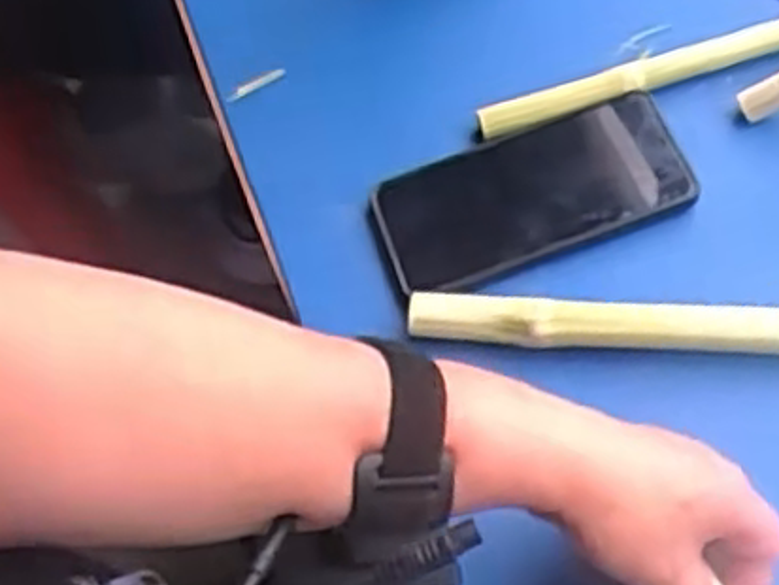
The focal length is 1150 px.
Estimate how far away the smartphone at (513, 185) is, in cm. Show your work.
Edge pixels: (379, 251), (677, 142)
Physical size across the view ≈ 17.2 cm
Size in the image = sqrt((677 - 379)^2 + (251 - 142)^2) = 317 px
Depth = focal length * physical size / size in the image = 1150 * 17.2 / 317 = 62.4 cm
